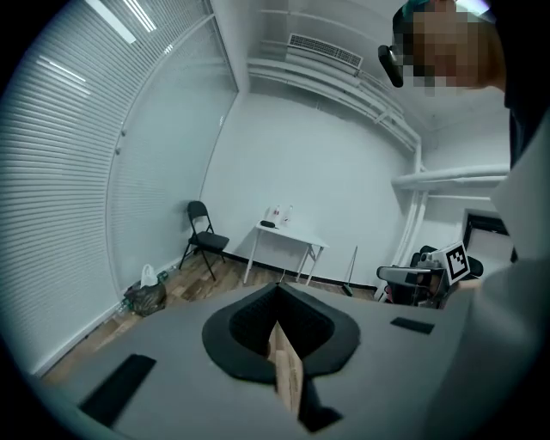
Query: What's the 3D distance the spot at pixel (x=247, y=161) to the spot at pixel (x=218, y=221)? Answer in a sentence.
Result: The vector from the spot at pixel (x=247, y=161) to the spot at pixel (x=218, y=221) has a length of 0.96 metres.
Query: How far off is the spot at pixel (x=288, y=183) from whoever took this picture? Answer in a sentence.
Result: Looking through the camera, the spot at pixel (x=288, y=183) is about 1.77 metres away.
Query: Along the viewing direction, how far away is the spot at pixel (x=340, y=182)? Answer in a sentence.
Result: The spot at pixel (x=340, y=182) appears at a camera distance of 1.79 metres.
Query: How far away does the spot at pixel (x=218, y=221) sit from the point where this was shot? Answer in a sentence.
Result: Looking through the camera, the spot at pixel (x=218, y=221) is about 1.82 metres away.
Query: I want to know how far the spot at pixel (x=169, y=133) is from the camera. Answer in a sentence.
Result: From the viewpoint of this photo, the spot at pixel (x=169, y=133) is 0.74 metres away.
